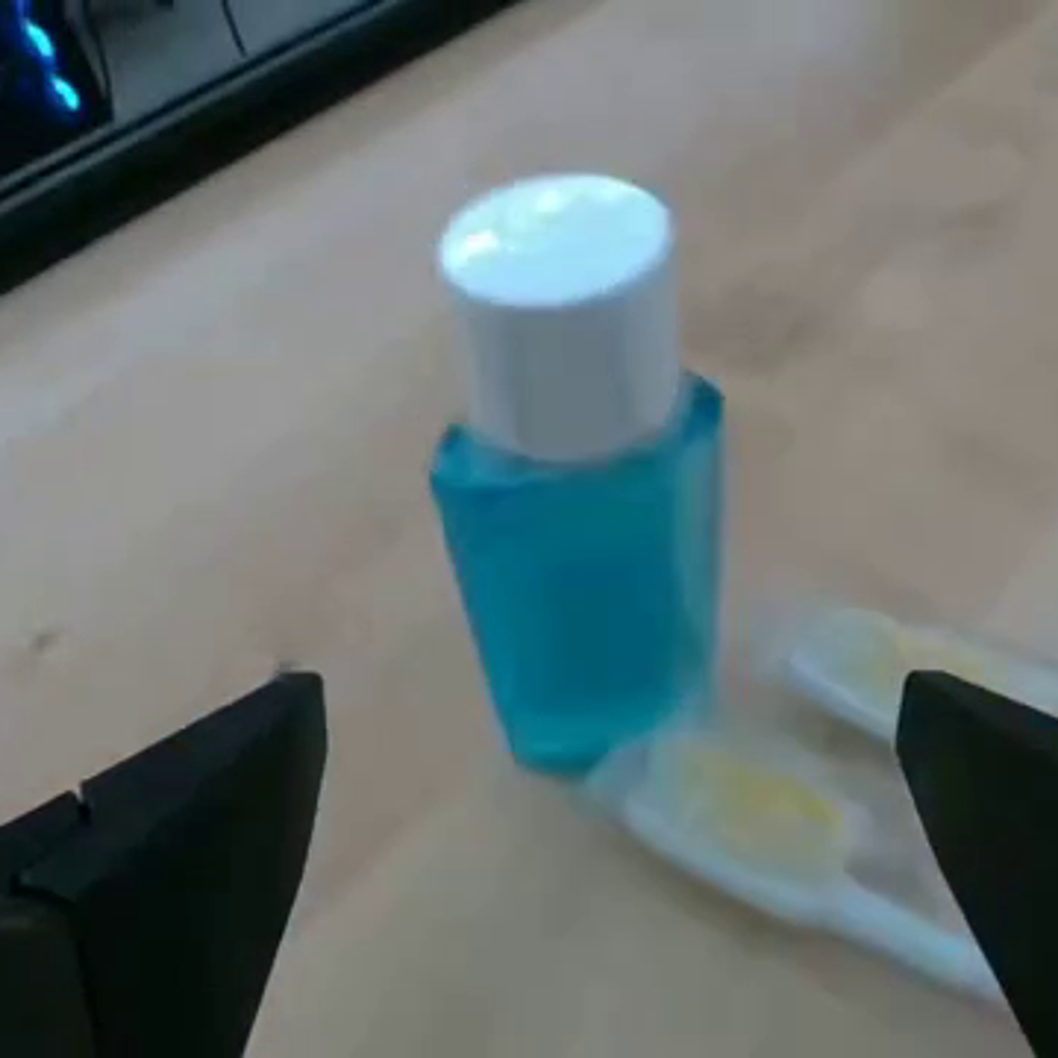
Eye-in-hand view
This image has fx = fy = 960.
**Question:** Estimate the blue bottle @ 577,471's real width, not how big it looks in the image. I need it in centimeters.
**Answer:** 3.2 centimeters

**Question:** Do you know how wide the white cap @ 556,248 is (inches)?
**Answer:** 0.8 inches

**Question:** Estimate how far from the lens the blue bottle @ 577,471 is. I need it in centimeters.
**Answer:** 9.6 centimeters

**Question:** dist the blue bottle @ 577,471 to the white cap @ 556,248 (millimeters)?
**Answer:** 22 millimeters

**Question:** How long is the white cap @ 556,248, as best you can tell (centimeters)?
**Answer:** 2.8 centimeters

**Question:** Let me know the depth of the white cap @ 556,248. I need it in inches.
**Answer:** 3.5 inches

